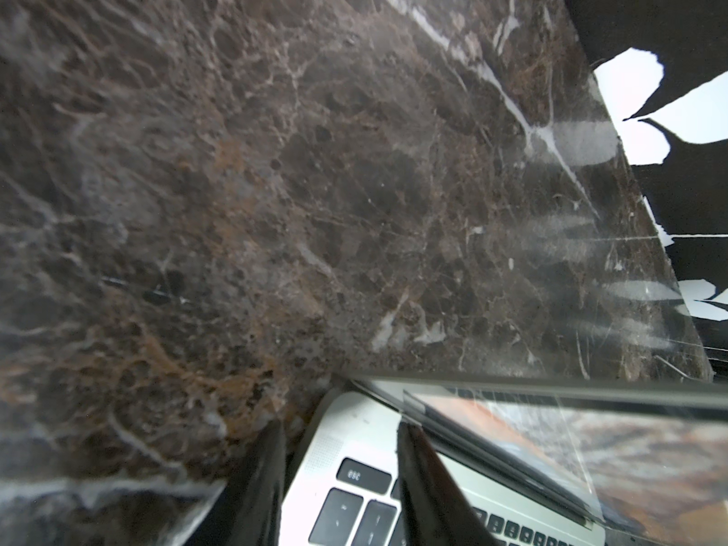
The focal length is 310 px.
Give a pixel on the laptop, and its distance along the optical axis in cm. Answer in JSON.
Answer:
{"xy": [350, 438], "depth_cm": 10.6}

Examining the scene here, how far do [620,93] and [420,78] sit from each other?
273 millimetres

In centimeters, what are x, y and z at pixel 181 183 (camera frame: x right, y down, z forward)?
(-4.9, -2.2, 7.8)

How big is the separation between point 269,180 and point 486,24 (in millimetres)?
150

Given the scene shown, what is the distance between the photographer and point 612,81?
285mm

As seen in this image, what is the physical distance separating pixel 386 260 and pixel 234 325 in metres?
0.063

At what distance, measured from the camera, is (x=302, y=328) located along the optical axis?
0.101 metres

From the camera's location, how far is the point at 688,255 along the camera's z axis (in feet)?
1.439

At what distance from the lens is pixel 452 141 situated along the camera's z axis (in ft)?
0.485

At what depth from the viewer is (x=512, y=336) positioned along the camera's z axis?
0.620 feet

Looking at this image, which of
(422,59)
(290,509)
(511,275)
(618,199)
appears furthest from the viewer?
(618,199)

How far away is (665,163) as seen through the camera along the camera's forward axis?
0.345 metres

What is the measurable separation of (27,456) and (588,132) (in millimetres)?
344

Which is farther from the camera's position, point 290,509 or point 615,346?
point 615,346

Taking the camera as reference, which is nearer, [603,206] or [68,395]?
[68,395]

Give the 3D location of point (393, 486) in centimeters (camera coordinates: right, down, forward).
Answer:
(1.0, 7.3, 11.5)

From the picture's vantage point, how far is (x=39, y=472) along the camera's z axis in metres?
0.063

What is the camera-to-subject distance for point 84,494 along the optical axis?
68mm
